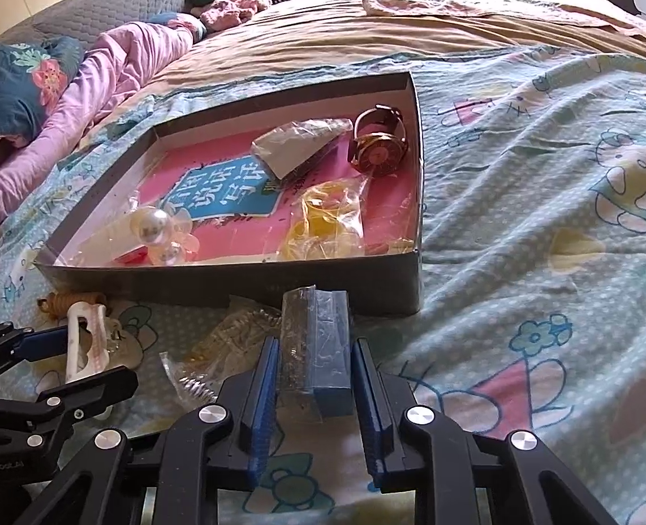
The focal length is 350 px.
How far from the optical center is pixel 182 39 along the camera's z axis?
3.397ft

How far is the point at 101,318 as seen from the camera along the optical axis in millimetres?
174

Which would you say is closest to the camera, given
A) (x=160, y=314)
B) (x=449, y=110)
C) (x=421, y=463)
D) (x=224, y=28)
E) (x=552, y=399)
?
(x=421, y=463)

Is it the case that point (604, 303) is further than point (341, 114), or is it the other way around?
point (341, 114)

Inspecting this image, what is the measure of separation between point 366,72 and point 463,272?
32.1cm

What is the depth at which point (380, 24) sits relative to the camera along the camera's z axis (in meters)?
0.584

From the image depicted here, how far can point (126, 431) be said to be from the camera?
14.5cm

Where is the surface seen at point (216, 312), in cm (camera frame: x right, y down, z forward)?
(-6.1, 2.8, 19.0)

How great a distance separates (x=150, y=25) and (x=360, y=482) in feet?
4.462

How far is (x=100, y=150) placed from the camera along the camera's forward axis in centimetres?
51.6

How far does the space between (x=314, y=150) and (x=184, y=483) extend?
22.9 cm

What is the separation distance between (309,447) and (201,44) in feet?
4.786

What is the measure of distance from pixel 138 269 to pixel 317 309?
0.108 m

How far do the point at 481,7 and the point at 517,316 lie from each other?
30.09 inches

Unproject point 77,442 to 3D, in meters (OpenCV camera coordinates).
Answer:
(-0.138, 0.102, 0.140)

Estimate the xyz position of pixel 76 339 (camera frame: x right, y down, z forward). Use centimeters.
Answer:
(-14.4, 4.5, 16.2)

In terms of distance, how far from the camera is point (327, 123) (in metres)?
0.254

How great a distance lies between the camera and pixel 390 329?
6.12 inches

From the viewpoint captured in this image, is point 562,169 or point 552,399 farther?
point 562,169

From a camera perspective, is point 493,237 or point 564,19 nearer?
point 493,237

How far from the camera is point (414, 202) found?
0.203 metres

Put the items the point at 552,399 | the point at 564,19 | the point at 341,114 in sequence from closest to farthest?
the point at 552,399 → the point at 341,114 → the point at 564,19

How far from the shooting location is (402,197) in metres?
0.210
